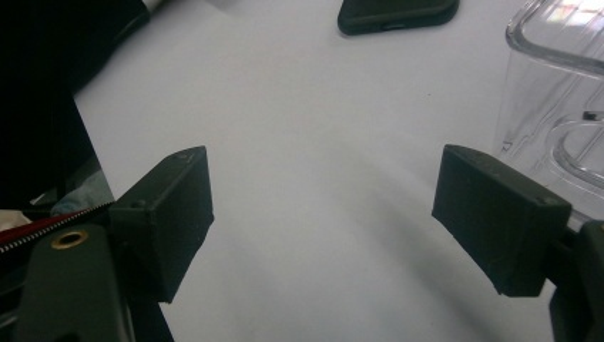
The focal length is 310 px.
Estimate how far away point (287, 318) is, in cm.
14.2
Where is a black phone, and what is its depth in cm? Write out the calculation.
Location: (368, 16)
Endpoints: (338, 17), (452, 17)
Span in pixels = 452 - 338 = 114 px
True span ≈ 7.3 cm
Distance = focal length × true span / span in pixels = 310 × 7.3 / 114 = 19.9 cm
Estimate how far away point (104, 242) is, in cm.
6.3
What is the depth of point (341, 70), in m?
0.204
